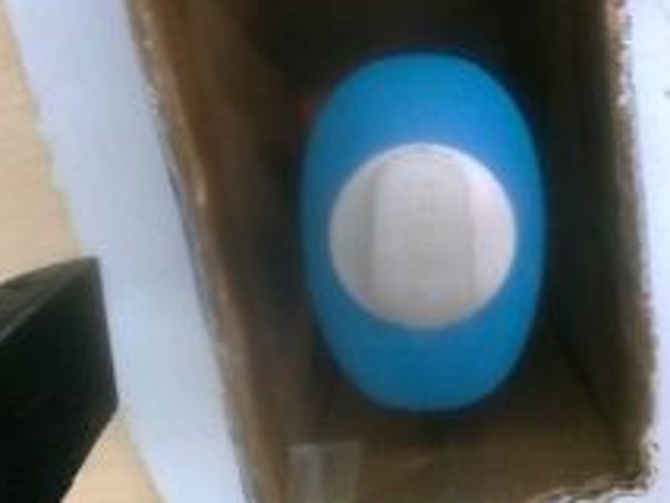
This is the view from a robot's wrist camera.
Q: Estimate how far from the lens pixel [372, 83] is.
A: approx. 15.0 centimetres
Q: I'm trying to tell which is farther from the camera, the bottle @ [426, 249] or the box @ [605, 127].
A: the box
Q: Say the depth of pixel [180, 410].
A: approx. 35.6 centimetres
